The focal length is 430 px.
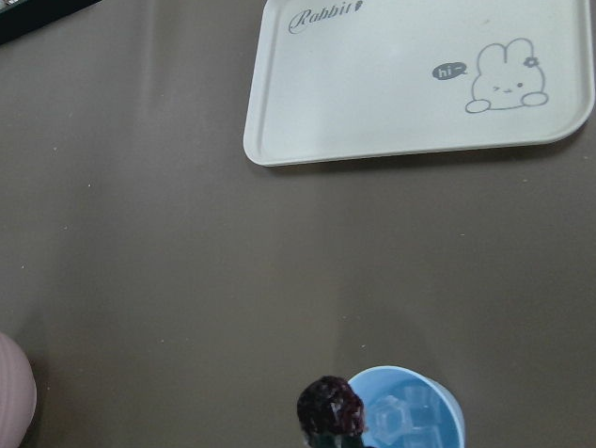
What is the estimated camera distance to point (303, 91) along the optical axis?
0.448 metres

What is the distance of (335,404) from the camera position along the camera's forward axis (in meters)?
0.161

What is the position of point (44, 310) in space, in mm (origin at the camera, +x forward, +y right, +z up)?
(554, -322, -110)

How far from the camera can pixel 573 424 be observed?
10.77 inches

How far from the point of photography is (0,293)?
0.612m

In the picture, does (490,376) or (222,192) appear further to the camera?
(222,192)

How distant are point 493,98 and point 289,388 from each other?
0.964 feet

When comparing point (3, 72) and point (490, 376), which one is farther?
point (3, 72)

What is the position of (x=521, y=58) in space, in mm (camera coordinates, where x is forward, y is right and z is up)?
(349, 180, 133)

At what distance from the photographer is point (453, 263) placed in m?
0.335

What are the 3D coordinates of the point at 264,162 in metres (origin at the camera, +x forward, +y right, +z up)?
(0.438, -0.034, 0.062)

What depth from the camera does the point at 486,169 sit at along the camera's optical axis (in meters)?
0.341

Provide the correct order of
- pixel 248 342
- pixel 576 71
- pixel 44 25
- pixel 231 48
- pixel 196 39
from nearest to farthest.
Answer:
pixel 576 71 < pixel 248 342 < pixel 231 48 < pixel 196 39 < pixel 44 25

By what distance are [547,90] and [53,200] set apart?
1.992ft

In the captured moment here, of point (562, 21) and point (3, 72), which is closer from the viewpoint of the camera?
point (562, 21)

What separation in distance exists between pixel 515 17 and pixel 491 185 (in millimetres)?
149

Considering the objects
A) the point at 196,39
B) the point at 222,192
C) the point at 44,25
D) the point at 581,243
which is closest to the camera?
the point at 581,243

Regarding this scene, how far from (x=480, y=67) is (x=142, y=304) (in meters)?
0.407

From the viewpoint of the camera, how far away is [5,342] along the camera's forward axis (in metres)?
0.482

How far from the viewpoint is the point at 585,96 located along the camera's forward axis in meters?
0.317

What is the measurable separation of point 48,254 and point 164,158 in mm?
219

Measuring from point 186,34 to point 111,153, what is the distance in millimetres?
185

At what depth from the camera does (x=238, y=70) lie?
504 mm
